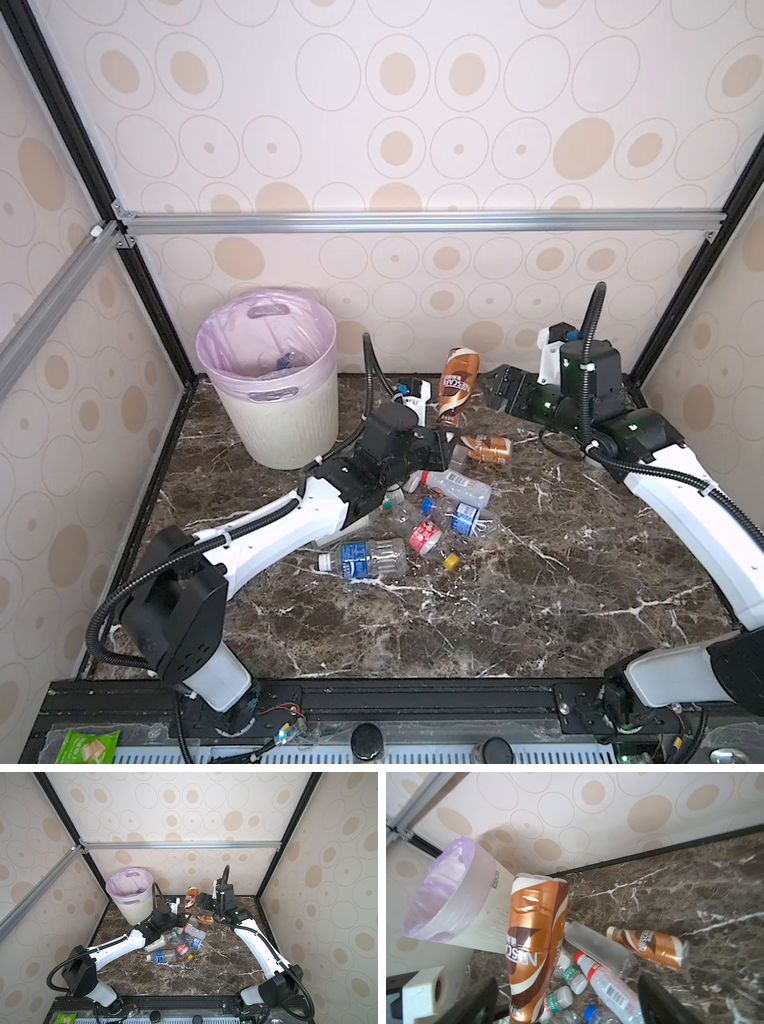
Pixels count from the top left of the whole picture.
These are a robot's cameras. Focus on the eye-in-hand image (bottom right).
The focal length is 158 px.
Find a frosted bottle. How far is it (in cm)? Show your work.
Pixel: (596, 946)
Edge pixels: (592, 957), (606, 936)
Size in the image = sqrt((606 - 592)^2 + (957 - 936)^2) = 25 px
Real size ≈ 5.6 cm
Depth = focal length * real size / size in the image = 158 * 5.6 / 25 = 35.4 cm
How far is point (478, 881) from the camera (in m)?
0.347
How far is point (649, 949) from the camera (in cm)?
31.4
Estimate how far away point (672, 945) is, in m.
0.291
